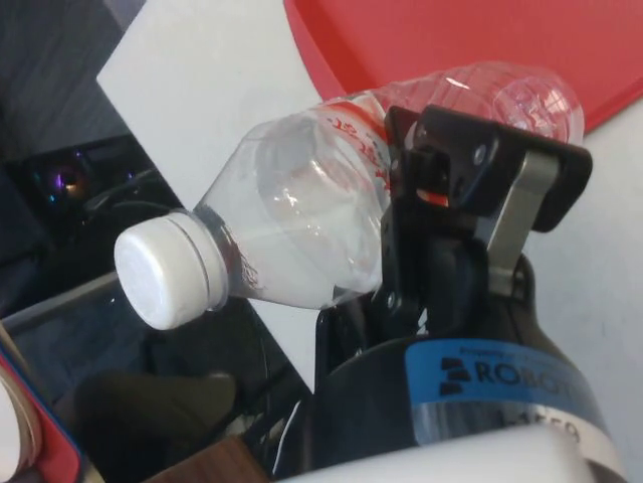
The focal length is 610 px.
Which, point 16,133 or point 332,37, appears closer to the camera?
point 332,37

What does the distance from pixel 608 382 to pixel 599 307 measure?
0.066 m

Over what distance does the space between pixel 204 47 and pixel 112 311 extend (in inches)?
66.56

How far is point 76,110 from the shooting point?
1.913m

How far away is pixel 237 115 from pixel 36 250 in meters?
0.998

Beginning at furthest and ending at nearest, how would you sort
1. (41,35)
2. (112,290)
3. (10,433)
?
(41,35) > (112,290) > (10,433)

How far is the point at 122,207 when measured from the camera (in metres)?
1.488

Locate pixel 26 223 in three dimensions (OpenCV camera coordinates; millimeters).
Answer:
(-675, -65, 1402)

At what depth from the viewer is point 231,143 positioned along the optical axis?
619 millimetres

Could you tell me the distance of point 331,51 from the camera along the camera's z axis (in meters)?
0.508

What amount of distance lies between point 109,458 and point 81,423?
10.7cm

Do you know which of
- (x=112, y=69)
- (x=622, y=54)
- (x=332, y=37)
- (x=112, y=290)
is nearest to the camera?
(x=622, y=54)

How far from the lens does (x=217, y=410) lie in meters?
1.749

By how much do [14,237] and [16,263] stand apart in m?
0.063

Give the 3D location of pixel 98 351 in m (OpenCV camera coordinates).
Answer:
(-0.818, 0.362, 2.243)

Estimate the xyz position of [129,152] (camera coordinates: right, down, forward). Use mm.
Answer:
(-529, -272, 1674)

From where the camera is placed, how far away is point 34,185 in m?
1.425

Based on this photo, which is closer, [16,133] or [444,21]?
[444,21]

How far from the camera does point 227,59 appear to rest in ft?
1.928

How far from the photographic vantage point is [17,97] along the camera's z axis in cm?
205.4

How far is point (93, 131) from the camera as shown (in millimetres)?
1904

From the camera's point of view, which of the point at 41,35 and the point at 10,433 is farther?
the point at 41,35

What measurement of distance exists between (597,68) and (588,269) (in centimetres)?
14.9
